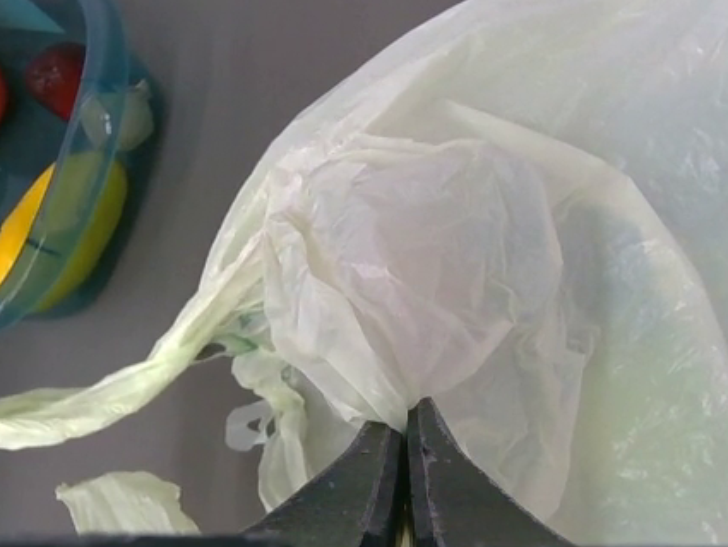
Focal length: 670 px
Q1. The loose bag handle @ (62,405) and point (370,268): which of them is farther from the lens?
A1. The loose bag handle @ (62,405).

Q2. Find the depth of point (689,208).
A2. 29.7 cm.

Q3. Distance from point (411,412) to the loose bag handle @ (62,405)?
A3. 16.2 cm.

Q4. Depth ordering question: point (187,167) in front of point (408,72) relative to the camera? Return a boolean.
A4. False

Q5. I want to know how far point (386,263) is from the camera.
A5. 17.2 cm.

Q6. Under 18 cm from the camera, point (411,412)? Return a boolean.
A6. True

Q7. Can you tell how far point (507,18) is from the camera?
A7. 26.0 cm.

